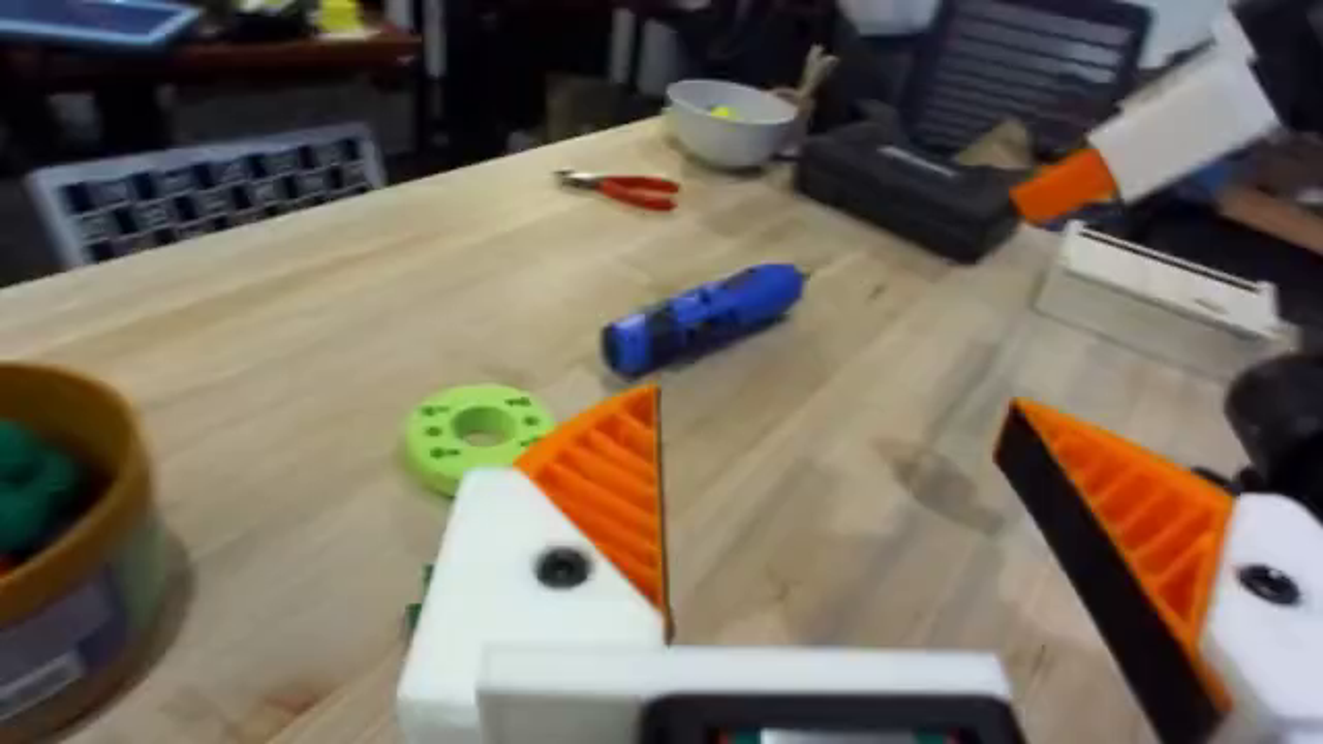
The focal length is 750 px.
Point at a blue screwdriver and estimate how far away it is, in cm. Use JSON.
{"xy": [703, 317], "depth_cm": 55.8}
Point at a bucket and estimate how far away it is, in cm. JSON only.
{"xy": [60, 559], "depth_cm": 26.3}
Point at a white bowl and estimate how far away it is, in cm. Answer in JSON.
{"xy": [728, 120], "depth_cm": 83.6}
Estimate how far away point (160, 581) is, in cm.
33.3
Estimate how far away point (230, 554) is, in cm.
37.9
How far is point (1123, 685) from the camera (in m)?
0.401
